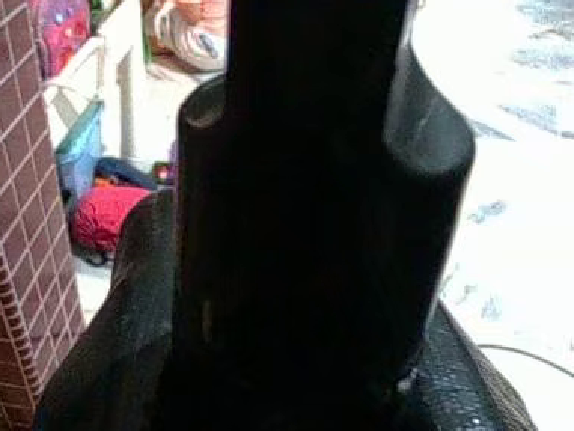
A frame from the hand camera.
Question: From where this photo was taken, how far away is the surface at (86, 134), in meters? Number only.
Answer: 1.090

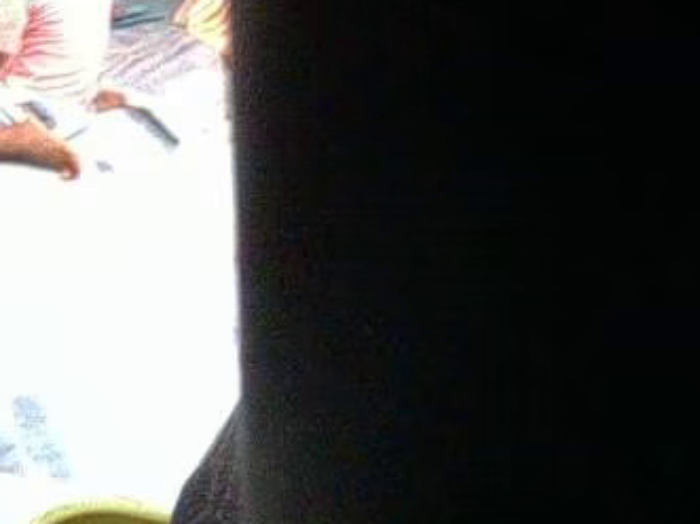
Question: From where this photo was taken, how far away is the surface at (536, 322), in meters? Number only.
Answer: 0.059

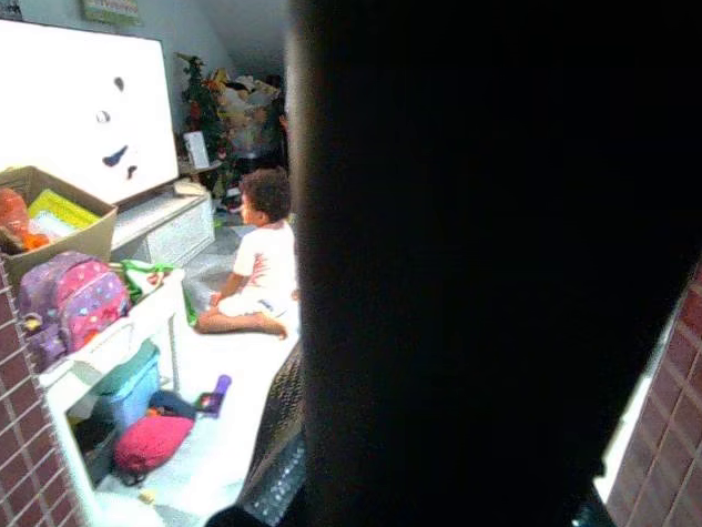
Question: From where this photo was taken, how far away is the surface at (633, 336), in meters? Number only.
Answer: 0.057

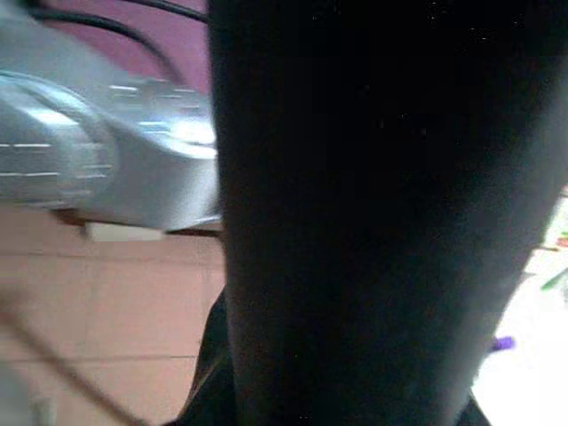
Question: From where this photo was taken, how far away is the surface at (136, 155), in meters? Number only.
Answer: 0.154

